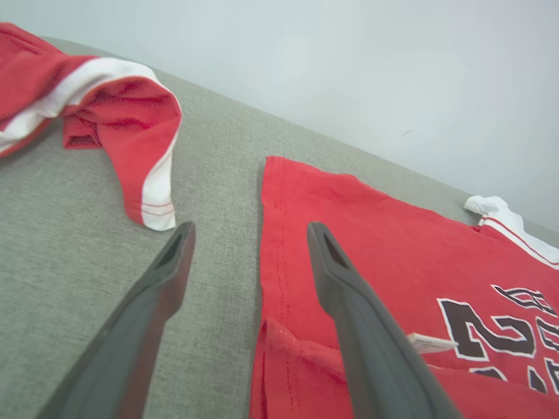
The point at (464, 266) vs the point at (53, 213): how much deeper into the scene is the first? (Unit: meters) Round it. 0.11
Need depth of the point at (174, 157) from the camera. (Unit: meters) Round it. 0.21
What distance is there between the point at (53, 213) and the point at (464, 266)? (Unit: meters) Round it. 0.31
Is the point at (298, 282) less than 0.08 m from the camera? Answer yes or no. No.
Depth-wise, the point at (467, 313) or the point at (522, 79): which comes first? point at (467, 313)
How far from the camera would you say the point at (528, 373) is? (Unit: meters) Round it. 0.20
